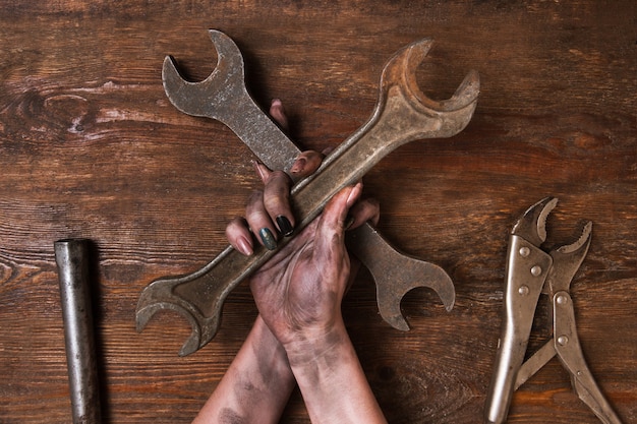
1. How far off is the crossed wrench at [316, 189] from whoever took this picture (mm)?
746 millimetres
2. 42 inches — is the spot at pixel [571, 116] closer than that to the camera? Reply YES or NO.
YES
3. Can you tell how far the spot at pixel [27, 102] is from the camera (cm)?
80.4 centimetres
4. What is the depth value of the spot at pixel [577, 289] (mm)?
826 millimetres
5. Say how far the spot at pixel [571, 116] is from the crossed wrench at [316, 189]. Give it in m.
0.243 metres
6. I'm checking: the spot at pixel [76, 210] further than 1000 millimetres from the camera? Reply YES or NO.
NO
